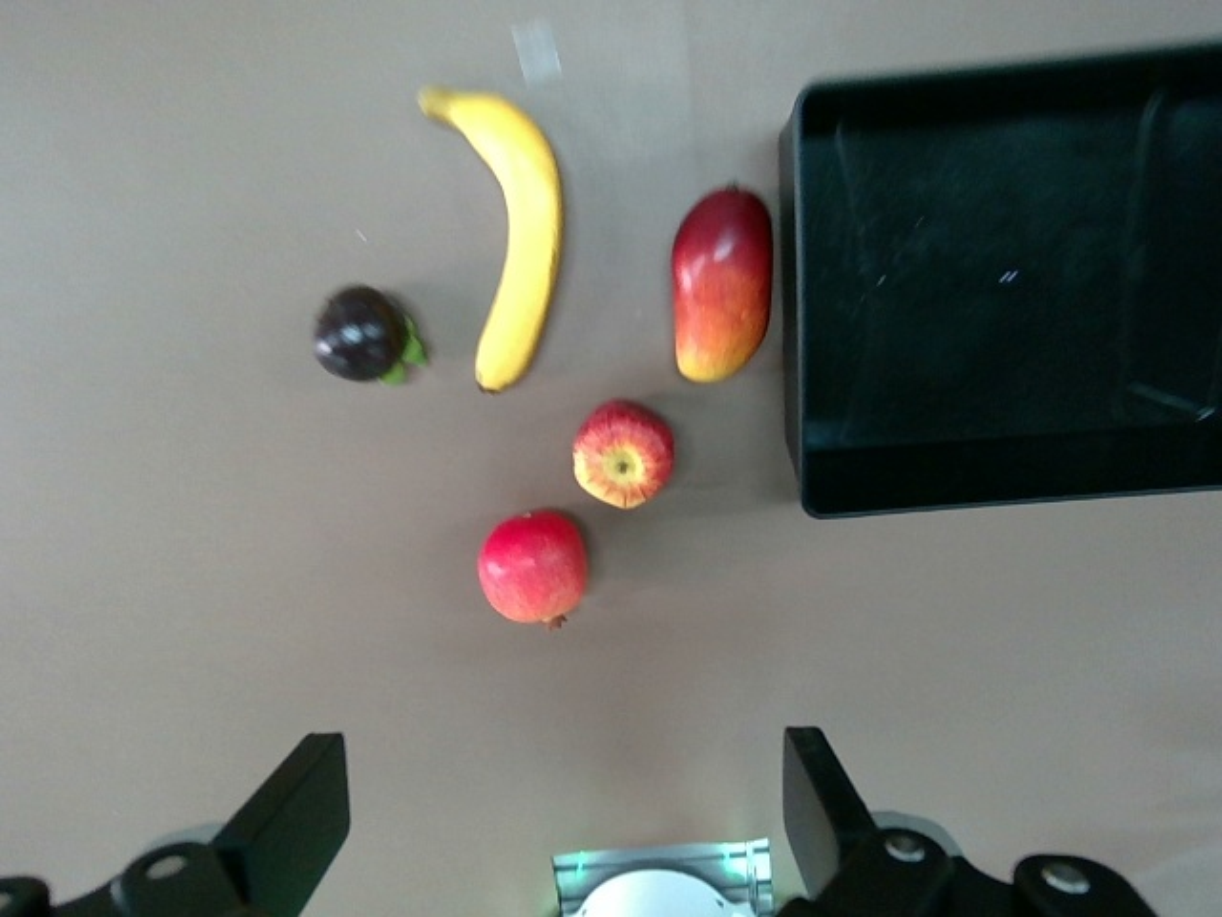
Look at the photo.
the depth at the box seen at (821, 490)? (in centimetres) Its depth is about 47.5 centimetres.
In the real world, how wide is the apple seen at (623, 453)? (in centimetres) It's about 6.5 centimetres across.
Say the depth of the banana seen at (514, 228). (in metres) 0.460 metres or so.
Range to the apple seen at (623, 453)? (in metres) It's 0.481 metres away.
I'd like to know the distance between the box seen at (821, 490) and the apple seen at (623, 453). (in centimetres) The distance is about 13.0 centimetres.
